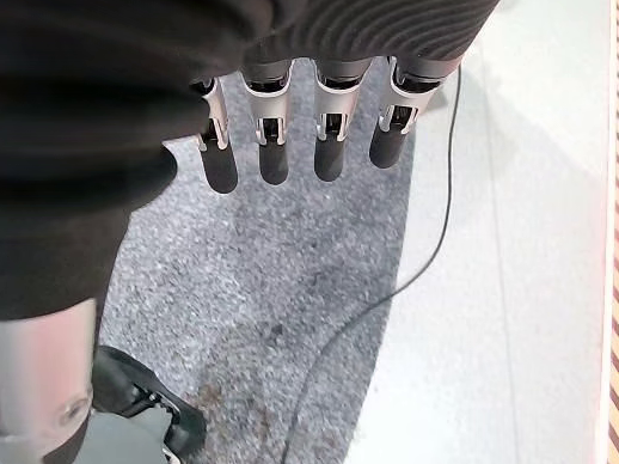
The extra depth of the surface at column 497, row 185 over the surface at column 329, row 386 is 21.8 centimeters.
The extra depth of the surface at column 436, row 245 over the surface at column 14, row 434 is 60.0 centimeters.
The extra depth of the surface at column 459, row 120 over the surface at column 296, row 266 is 20.2 centimeters.
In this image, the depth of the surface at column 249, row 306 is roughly 56.3 centimeters.
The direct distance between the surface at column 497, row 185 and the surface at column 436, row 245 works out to 20.0 centimeters.
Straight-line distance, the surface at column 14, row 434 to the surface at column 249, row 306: 48.3 centimeters.
